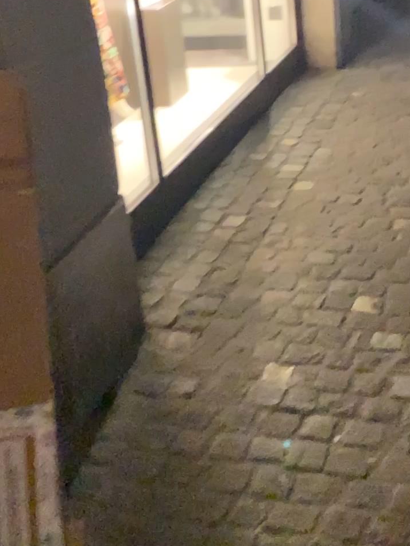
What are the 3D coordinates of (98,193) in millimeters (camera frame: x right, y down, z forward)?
(-274, -205, 2366)

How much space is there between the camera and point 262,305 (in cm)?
283

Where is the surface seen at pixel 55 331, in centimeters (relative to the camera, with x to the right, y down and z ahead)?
(-37, 14, 231)

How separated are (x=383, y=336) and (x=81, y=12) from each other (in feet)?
3.98

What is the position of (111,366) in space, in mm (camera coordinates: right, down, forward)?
(-241, 239, 2432)

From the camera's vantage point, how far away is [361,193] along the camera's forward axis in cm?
352

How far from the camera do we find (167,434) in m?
2.27

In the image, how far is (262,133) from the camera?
14.0ft

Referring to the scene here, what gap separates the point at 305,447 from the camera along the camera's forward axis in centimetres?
217

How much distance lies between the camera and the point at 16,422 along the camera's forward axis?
176cm

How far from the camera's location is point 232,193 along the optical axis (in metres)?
3.63

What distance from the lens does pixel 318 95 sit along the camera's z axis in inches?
188

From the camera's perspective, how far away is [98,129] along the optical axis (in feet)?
7.67
